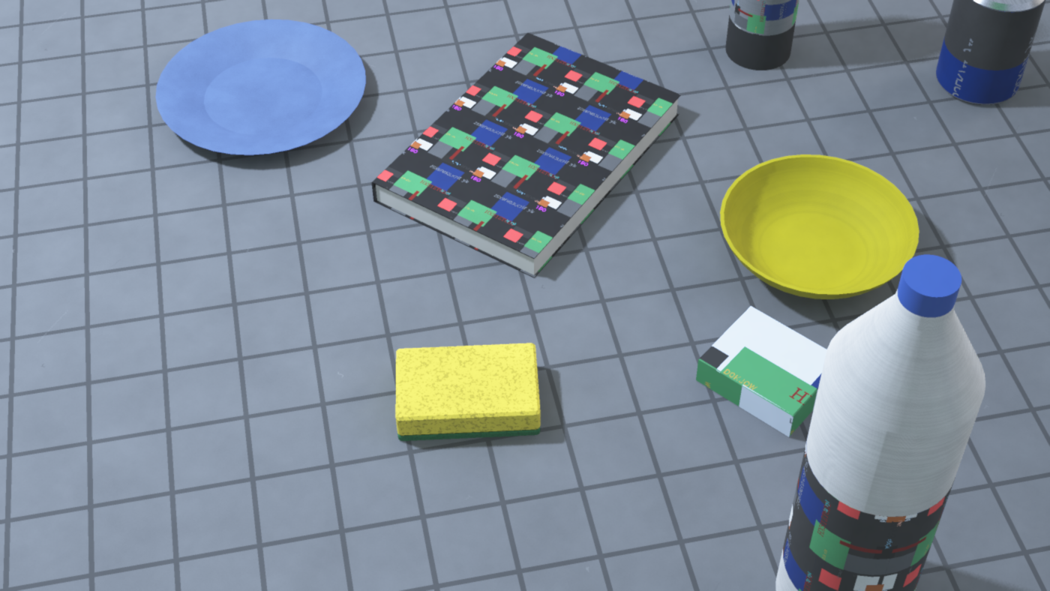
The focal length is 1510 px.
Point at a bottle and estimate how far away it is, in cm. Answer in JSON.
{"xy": [884, 440], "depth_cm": 81.6}
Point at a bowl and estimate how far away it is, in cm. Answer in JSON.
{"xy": [819, 226], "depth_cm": 123.4}
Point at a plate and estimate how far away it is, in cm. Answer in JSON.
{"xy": [260, 87], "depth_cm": 135.6}
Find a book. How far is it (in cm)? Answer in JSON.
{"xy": [527, 153], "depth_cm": 126.7}
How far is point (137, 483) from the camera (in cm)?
107.2
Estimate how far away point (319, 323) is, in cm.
117.2
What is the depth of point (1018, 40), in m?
1.284
